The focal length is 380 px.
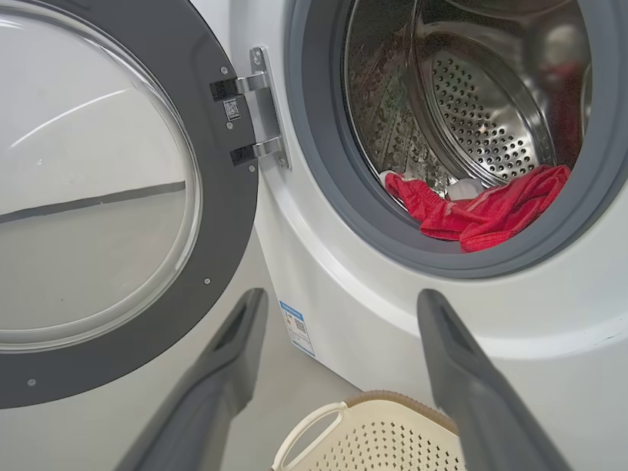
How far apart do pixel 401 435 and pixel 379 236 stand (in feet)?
0.799

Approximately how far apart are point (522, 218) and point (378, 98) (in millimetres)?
317

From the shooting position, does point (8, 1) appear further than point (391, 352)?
No

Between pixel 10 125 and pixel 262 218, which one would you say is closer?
pixel 10 125

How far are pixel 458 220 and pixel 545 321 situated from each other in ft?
0.433

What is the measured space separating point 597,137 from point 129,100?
40.1 centimetres

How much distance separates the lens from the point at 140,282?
0.438 meters

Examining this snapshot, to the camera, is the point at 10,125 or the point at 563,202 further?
the point at 10,125

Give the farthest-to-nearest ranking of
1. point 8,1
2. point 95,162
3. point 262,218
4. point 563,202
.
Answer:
point 262,218, point 95,162, point 8,1, point 563,202

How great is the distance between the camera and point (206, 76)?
0.405m

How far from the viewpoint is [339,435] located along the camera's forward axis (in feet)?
1.433

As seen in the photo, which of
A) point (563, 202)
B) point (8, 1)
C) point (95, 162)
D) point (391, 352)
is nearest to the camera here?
point (563, 202)

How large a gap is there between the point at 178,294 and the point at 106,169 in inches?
6.39

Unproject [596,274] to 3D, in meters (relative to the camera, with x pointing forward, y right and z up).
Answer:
(0.260, 0.203, -0.028)

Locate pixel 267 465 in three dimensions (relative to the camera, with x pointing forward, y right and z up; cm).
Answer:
(52.2, -6.5, -32.1)

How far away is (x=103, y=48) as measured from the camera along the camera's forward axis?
1.173 ft

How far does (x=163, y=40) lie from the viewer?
14.77 inches

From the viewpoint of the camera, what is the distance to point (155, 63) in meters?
0.377

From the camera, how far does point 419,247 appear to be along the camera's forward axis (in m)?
0.388

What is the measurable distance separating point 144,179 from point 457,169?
1.534 ft

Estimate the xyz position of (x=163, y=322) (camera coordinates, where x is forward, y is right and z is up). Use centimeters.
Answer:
(45.6, -17.9, -10.4)

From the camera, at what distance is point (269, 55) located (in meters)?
0.413

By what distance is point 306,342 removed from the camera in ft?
2.090
